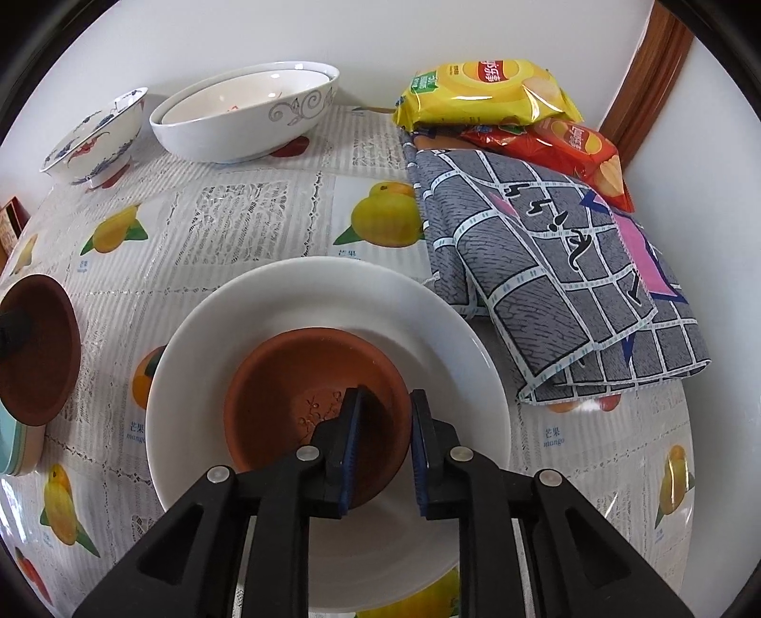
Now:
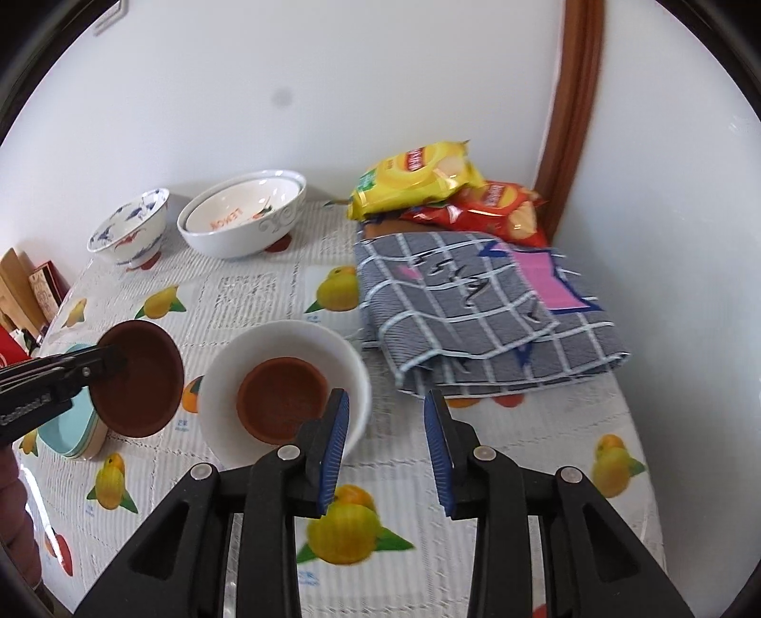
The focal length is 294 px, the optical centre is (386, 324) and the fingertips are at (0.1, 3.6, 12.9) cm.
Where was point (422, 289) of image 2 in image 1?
[526, 233]
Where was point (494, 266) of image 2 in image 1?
[595, 223]
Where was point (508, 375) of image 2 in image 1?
[615, 371]
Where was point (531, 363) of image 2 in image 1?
[633, 356]
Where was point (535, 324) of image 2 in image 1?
[638, 308]
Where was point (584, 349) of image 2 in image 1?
[678, 347]
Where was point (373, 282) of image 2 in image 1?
[468, 208]
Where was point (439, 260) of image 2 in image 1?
[537, 198]
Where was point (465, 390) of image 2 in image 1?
[575, 390]
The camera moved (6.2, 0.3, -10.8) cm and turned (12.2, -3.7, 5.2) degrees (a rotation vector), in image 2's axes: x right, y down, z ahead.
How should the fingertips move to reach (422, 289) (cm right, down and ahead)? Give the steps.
Match in image 1: (526, 233)
Lens distortion: too large to triangulate
Depth by eye ≈ 27.7 cm
Right of the camera = (x - centre x) · depth / focal length = (422 - 386) · 27.7 / 294 = 3.4 cm
Down from the camera = (y - centre y) · depth / focal length = (289 - 324) · 27.7 / 294 = -3.3 cm
From the fingertips = (right, down, depth) - fingertips = (3.4, -3.3, 27.7) - (0.1, 3.6, 12.9) = (3.3, -6.9, 14.8) cm
Between the fingers? no
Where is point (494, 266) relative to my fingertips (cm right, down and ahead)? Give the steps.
Match in image 1: (595, 223)
Lens distortion: too large to triangulate
Depth by eye ≈ 29.9 cm
Right of the camera ≈ 11.7 cm
Down from the camera ≈ -6.2 cm
From the fingertips = (right, down, depth) - fingertips = (11.7, -6.2, 29.9) - (0.1, 3.6, 12.9) = (11.6, -9.8, 17.0) cm
Between the fingers? no
